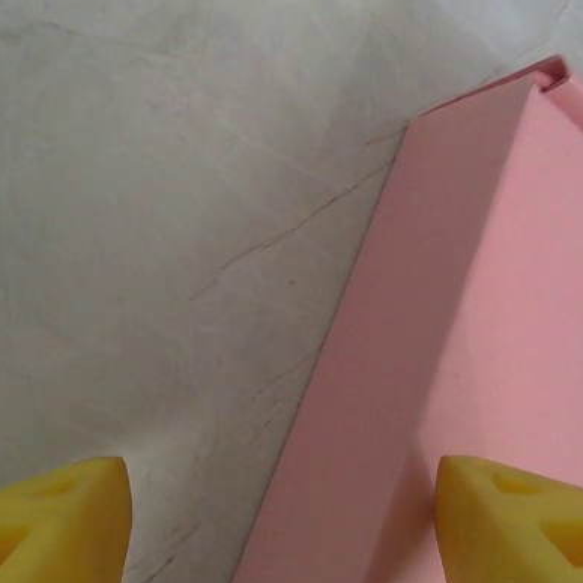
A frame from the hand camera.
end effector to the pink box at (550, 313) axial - 2.9 centimeters
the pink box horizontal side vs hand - right
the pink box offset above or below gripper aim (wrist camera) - up: 1.5 centimeters
